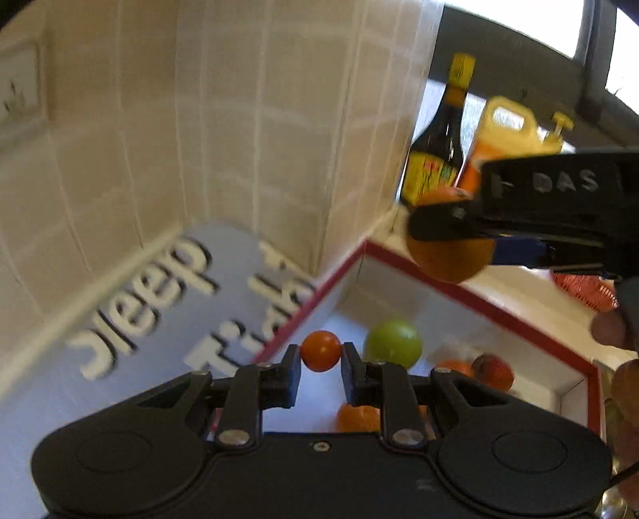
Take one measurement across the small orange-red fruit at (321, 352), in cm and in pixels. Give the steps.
True size ≈ 2.0 cm
Edge pixels: (313, 332), (328, 370)
Size in pixels = √((328 - 313)² + (370 - 332)²) = 41 px
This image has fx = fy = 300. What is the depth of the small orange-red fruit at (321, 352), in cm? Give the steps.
Distance = focal length × true size / size in pixels = 300 × 2.0 / 41 = 14.6 cm
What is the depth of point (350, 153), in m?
0.226
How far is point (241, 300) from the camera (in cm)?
26.8
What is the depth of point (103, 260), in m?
0.248
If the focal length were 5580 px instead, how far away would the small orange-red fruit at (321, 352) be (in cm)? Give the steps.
Distance = focal length × true size / size in pixels = 5580 × 2.0 / 41 = 272.2 cm
